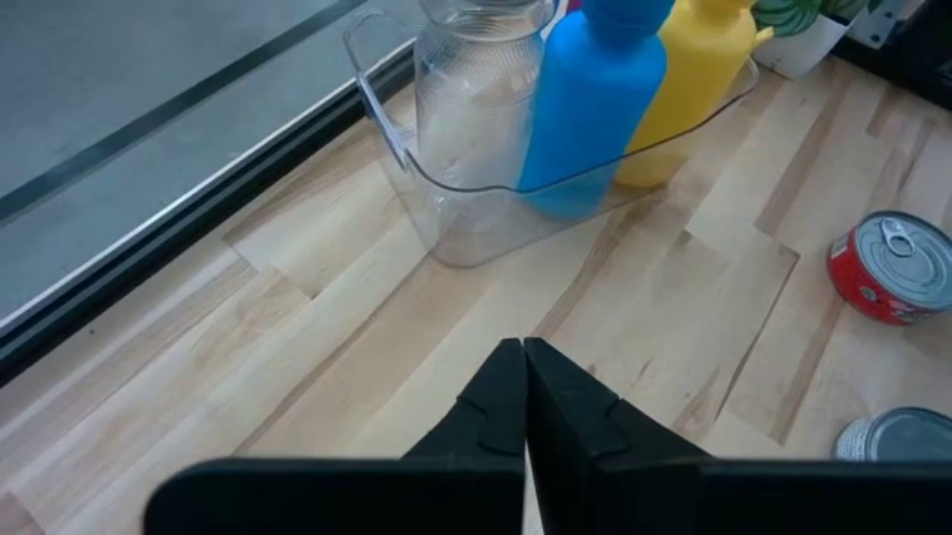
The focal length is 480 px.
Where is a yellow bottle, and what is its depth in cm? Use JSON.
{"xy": [708, 34], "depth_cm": 28.3}
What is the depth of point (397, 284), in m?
0.34
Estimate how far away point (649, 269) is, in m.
0.37
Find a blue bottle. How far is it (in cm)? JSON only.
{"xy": [603, 61], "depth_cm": 26.3}
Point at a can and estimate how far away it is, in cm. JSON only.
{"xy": [890, 257], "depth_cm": 35.5}
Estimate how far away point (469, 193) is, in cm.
25.9
